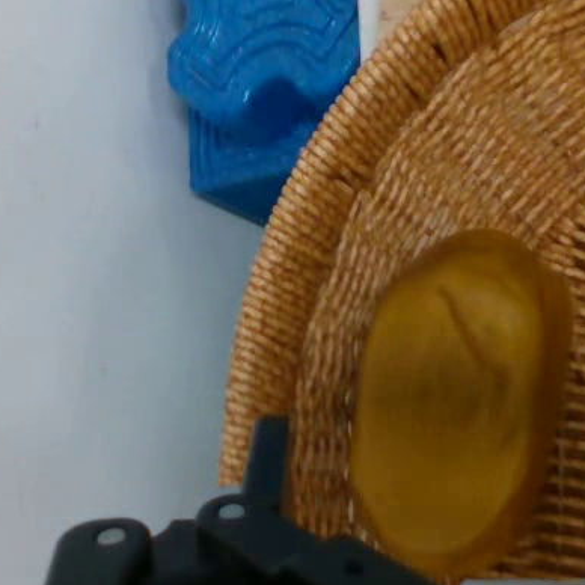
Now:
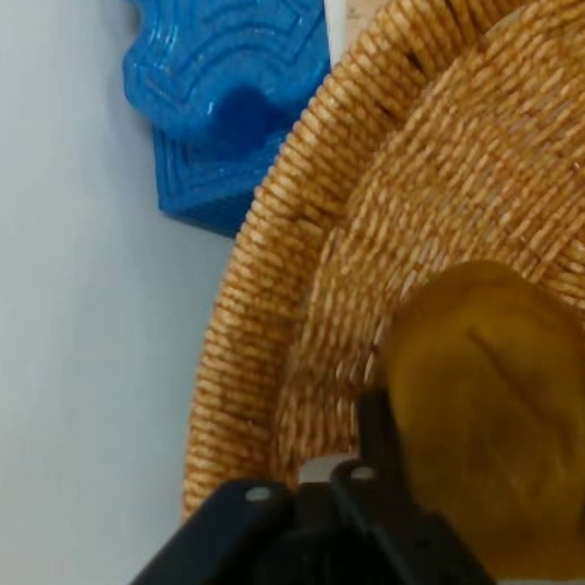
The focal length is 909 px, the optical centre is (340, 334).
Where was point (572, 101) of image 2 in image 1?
[568, 98]
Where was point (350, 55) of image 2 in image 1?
[387, 42]
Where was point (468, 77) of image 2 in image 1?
[482, 69]
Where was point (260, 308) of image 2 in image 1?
[298, 250]
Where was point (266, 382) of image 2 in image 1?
[298, 315]
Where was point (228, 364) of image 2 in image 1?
[269, 294]
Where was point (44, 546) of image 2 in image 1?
[72, 481]
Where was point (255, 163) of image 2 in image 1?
[282, 150]
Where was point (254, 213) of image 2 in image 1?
[298, 169]
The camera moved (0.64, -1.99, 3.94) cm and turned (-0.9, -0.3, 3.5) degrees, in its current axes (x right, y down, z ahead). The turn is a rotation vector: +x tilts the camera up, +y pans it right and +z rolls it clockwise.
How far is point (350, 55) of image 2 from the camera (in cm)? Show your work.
In image 1: (387, 42)
Lens distortion: small
Corrected for the turn = (387, 42) rotated by (0.9, 0.3, -3.5) degrees = (374, 24)
Shift in y = 24 - 55 = -31 px
Pixels from centre = 24 - 334 = -310 px
Depth = (focal length · move down - pixels from centre · move ahead) / shift = (909 · (-1.99) - (-310) · 3.94) / (-31) = (-1808.91 - (-1221.4)) / (-31) = -587.51 / (-31) = 19.0 cm
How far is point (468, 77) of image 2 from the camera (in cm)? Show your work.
In image 1: (482, 69)
Lens distortion: small
Corrected for the turn = (482, 69) rotated by (0.9, 0.3, -3.5) degrees = (471, 45)
Shift in y = 45 - 77 = -32 px
Pixels from centre = 45 - 334 = -289 px
Depth = (focal length · move down - pixels from centre · move ahead) / shift = (909 · (-1.99) - (-289) · 3.94) / (-32) = (-1808.91 - (-1138.66)) / (-32) = -670.25 / (-32) = 20.9 cm
